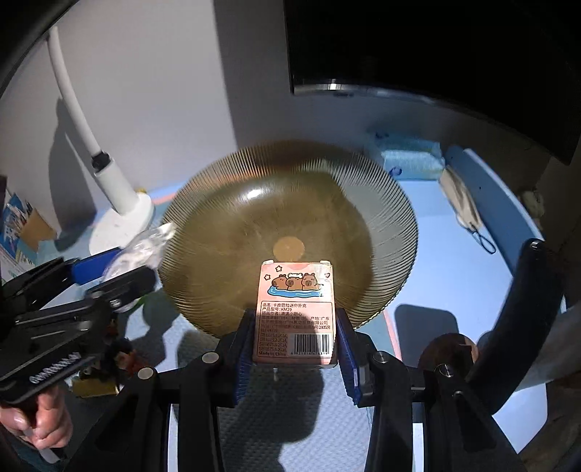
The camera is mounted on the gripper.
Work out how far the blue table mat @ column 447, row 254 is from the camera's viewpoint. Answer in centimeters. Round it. About 26 cm.
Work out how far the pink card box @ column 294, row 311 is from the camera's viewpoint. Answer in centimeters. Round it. About 11 cm.
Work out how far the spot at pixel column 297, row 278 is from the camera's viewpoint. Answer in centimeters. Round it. About 12 cm.
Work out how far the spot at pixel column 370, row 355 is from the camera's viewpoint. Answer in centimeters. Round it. About 8 cm.
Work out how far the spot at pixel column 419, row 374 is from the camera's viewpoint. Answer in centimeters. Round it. About 7 cm.
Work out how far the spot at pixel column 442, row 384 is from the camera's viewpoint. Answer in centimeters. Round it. About 6 cm.
